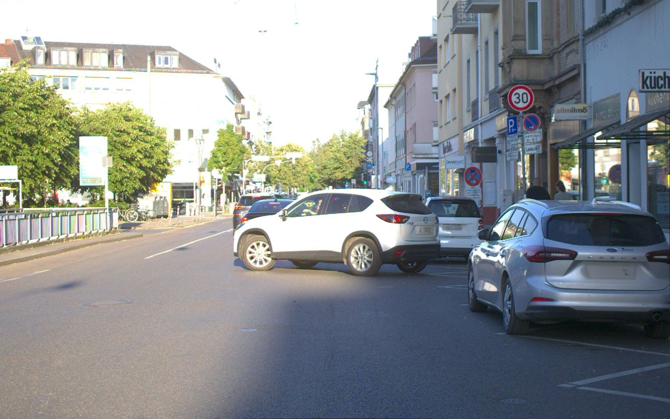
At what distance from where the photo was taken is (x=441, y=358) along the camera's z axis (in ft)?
36.1

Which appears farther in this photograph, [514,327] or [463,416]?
[514,327]

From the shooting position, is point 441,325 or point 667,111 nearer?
point 441,325

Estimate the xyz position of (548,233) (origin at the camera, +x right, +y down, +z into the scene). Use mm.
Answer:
(2233, 286, 12381)

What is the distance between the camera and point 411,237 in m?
22.3

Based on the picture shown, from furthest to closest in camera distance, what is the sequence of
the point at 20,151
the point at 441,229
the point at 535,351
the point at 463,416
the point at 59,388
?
the point at 20,151 → the point at 441,229 → the point at 535,351 → the point at 59,388 → the point at 463,416

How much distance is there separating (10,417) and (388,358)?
393cm

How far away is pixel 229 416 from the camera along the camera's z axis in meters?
8.09

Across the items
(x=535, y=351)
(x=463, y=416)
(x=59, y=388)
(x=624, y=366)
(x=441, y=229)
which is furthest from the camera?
(x=441, y=229)

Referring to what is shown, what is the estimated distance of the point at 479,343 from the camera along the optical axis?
12266 mm

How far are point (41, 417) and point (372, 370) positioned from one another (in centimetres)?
313

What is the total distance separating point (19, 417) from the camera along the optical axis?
8.00 meters

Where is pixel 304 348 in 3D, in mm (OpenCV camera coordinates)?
(-273, 1379, 11607)

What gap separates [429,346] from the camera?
12.0m

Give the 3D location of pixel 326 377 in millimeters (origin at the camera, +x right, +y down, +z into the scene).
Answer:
(-48, 1381, 9641)

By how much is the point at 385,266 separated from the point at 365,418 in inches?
577

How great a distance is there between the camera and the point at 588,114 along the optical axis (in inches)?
1127

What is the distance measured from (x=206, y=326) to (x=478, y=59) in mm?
43752

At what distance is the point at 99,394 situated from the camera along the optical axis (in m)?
8.89

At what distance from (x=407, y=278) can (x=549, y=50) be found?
14.2 m

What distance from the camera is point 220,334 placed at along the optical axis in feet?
42.2

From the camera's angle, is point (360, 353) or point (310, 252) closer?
point (360, 353)

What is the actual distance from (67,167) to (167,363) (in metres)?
51.7
